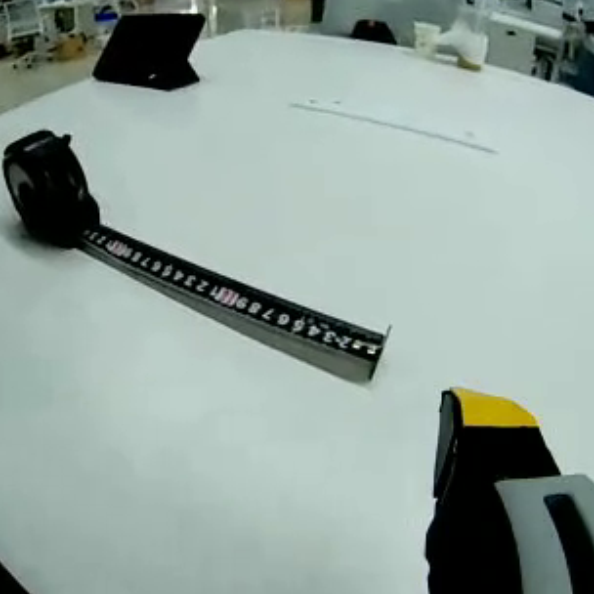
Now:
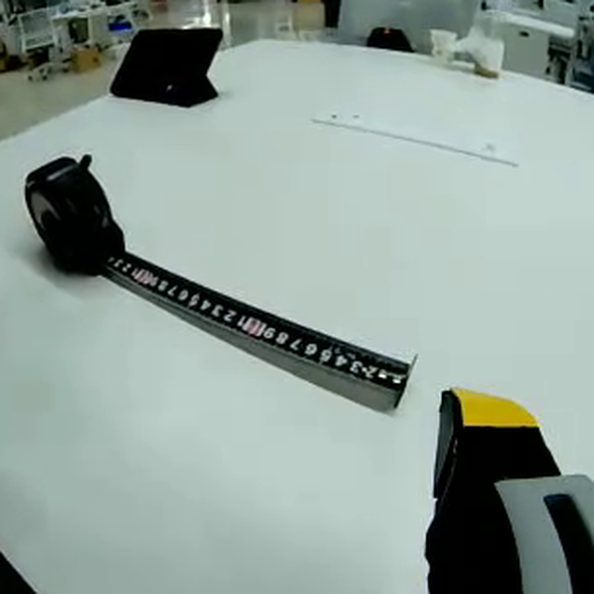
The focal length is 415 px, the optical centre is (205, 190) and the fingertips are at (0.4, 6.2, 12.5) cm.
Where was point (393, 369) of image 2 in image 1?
[367, 340]
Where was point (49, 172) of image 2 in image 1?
[26, 144]
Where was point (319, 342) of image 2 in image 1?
[292, 313]
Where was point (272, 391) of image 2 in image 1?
[247, 364]
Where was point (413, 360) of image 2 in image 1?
[387, 331]
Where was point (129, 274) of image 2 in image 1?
[104, 246]
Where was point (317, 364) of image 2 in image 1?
[290, 334]
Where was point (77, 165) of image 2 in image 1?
[55, 138]
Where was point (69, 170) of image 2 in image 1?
[46, 142]
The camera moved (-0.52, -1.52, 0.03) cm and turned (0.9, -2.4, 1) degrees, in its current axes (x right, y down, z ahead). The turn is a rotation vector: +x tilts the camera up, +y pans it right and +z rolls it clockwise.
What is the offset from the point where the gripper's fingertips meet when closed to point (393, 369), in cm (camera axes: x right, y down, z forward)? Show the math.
Same point in image 1: (367, 340)
Lens distortion: too large to triangulate
Depth ≈ 20.2 cm
Right of the camera ≈ 10.6 cm
Down from the camera ≈ 10.1 cm
Offset = (right, down, depth) − fingertips = (10.6, 10.1, 20.2) − (0.4, 6.2, 12.5) = (10.2, 3.9, 7.7) cm
Is that point where the fingertips would close? no
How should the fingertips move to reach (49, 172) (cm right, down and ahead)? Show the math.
Same point in image 1: (26, 144)
Lens distortion: too large to triangulate
Depth ≈ 31.7 cm
Right of the camera ≈ -12.5 cm
Down from the camera ≈ -1.4 cm
Offset = (right, down, depth) − fingertips = (-12.5, -1.4, 31.7) − (0.4, 6.2, 12.5) = (-12.9, -7.6, 19.2) cm
Is that point where the fingertips would close? no
